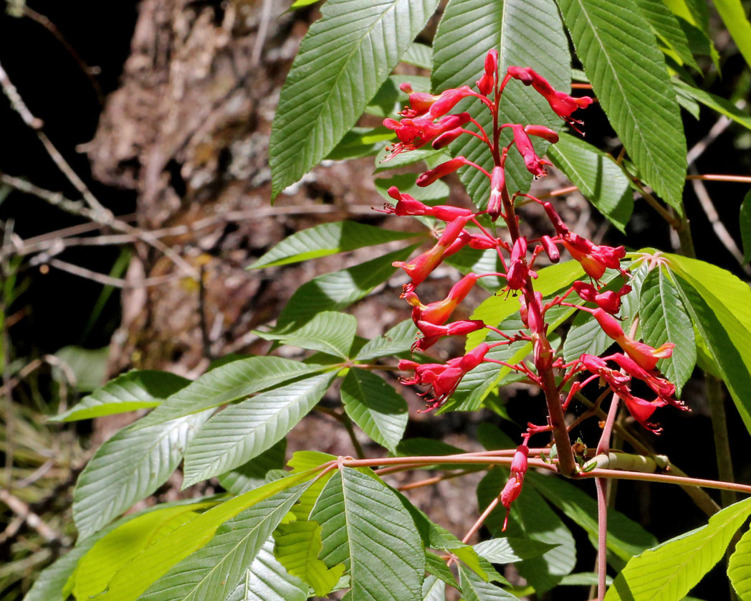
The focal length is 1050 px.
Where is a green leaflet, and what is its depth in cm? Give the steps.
Pixel: (228, 385)
Opposite edges: (134, 426), (324, 366)
Apparent span = √((324 - 134)² + (426 - 366)²) = 199 px
True span ≈ 7.9 cm
Depth = focal length × true span / apparent span = 1050 × 7.9 / 199 = 41.7 cm
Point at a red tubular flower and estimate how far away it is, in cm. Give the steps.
Pixel: (443, 374)
Opposite edges: (403, 383), (489, 348)
Apparent span = √((489 - 403)² + (383 - 348)²) = 93 px
True span ≈ 3.1 cm
Depth = focal length × true span / apparent span = 1050 × 3.1 / 93 = 35.0 cm
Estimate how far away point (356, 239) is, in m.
0.492
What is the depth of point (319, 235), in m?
0.494
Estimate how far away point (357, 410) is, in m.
0.408
